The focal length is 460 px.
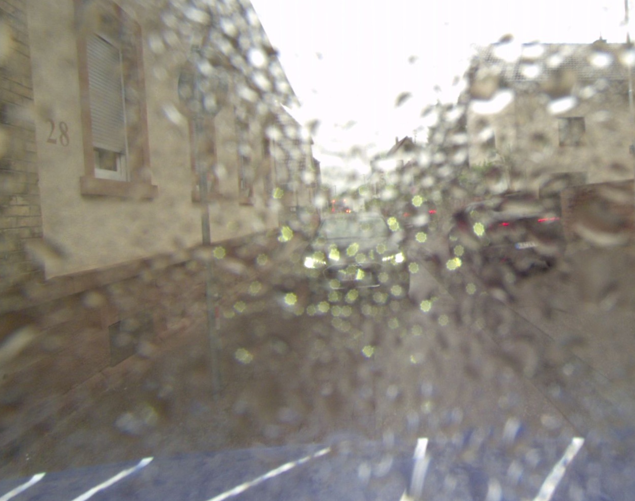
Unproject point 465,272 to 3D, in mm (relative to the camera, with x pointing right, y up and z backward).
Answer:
(3480, -525, -10175)

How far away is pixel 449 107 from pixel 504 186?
926 centimetres

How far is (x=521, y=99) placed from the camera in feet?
60.6

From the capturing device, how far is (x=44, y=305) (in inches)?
162

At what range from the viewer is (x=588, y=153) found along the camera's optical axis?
18.4m

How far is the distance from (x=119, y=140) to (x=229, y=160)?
4048 millimetres

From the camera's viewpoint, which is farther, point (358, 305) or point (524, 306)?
point (358, 305)

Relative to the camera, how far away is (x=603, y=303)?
241 inches

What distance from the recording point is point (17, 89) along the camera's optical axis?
397 cm

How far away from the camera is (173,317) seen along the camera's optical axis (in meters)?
6.75

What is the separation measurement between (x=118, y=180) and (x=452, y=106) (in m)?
26.0

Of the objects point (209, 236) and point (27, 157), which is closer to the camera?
point (27, 157)

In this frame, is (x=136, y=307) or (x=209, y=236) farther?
(x=209, y=236)

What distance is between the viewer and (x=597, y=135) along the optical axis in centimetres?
1834

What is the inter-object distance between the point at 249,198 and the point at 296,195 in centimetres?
1588

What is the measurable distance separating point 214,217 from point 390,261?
321cm

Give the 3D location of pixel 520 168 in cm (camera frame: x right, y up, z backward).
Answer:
(907, 359, -1876)

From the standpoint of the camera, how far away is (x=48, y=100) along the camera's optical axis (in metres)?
4.34

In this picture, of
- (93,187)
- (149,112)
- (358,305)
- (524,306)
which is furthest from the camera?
(358,305)

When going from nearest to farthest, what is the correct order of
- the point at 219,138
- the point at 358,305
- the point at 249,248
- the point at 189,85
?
the point at 189,85 < the point at 358,305 < the point at 219,138 < the point at 249,248

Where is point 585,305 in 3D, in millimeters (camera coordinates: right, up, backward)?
(3926, -843, -6098)

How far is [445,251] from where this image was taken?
48.3 ft

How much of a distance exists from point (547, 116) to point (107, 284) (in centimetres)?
1923
